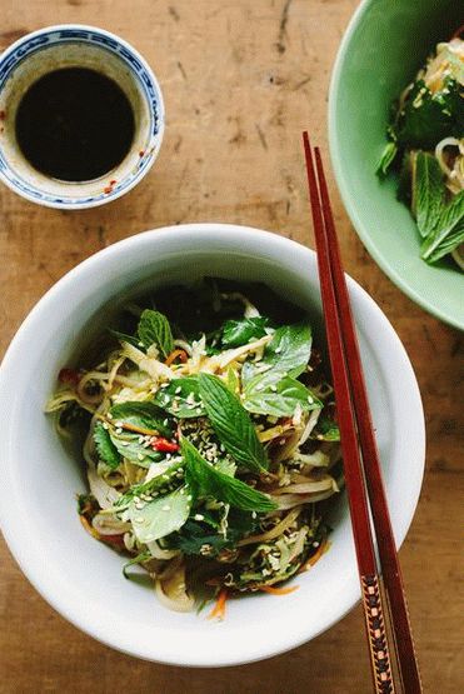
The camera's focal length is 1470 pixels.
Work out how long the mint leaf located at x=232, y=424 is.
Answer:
41 mm.
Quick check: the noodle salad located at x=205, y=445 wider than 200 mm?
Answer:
Nope.
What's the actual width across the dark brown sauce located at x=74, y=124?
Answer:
49 mm.
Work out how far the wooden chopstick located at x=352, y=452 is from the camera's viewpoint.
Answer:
519 mm.
